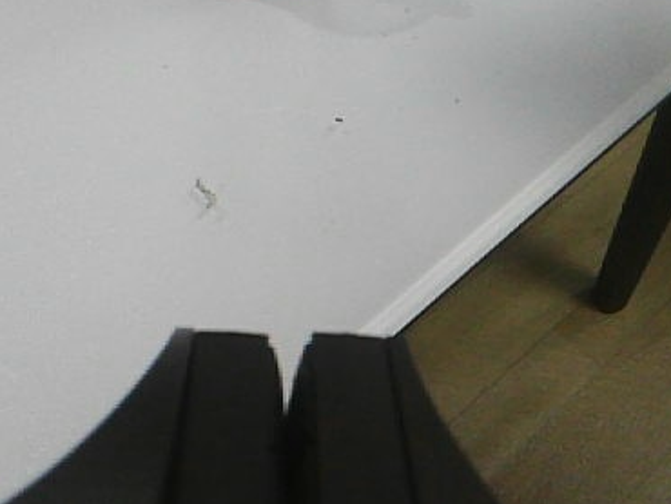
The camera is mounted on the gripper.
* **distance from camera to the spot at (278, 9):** 45.7 cm
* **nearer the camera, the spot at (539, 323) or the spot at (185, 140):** The spot at (185, 140)
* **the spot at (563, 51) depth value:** 45.2 cm
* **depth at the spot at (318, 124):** 41.3 cm
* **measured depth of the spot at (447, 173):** 40.1 cm
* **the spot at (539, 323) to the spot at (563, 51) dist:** 77.6 cm
